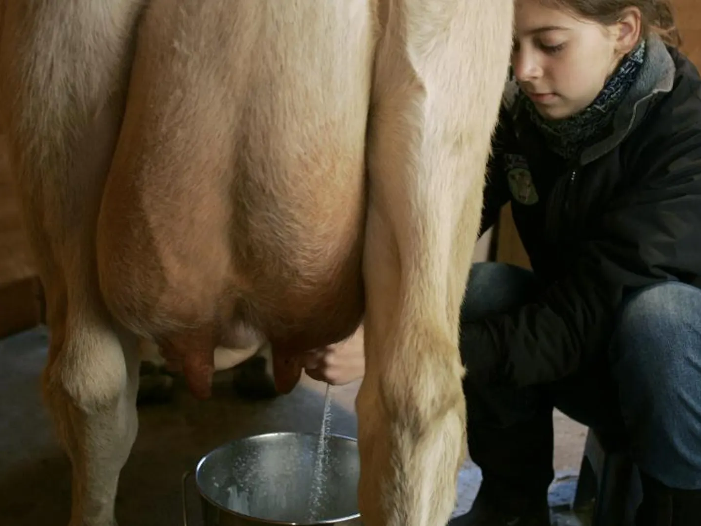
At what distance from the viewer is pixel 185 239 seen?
2.95 feet

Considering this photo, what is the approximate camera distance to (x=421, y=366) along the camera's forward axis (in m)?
0.87

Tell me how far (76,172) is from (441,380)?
0.46 metres

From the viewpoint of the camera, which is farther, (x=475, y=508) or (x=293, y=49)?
(x=475, y=508)

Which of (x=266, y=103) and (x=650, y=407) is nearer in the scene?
(x=266, y=103)

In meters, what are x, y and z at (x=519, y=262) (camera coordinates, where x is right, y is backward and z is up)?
(0.61, -3.00, 0.00)

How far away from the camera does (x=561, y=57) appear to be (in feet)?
4.12

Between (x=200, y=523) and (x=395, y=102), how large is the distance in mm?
946

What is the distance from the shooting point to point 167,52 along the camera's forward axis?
0.84 m

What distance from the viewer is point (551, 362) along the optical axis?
4.00 ft

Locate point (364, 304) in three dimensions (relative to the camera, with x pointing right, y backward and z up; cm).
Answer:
(2, -99, -5)

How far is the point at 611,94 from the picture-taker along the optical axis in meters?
1.29

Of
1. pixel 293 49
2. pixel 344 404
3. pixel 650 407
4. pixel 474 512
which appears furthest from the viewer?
pixel 344 404

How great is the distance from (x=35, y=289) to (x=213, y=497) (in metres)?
1.51

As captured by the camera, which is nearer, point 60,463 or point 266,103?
point 266,103

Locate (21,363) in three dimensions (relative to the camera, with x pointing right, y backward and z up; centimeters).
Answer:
(-87, -227, -27)

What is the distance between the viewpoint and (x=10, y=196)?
2455mm

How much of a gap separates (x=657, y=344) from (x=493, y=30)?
56cm

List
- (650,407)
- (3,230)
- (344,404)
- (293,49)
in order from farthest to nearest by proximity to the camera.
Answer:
(3,230)
(344,404)
(650,407)
(293,49)

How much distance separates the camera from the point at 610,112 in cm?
130

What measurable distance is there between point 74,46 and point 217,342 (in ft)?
1.26

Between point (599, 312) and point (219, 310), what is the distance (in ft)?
1.92

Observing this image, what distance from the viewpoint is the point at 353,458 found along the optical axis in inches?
55.1
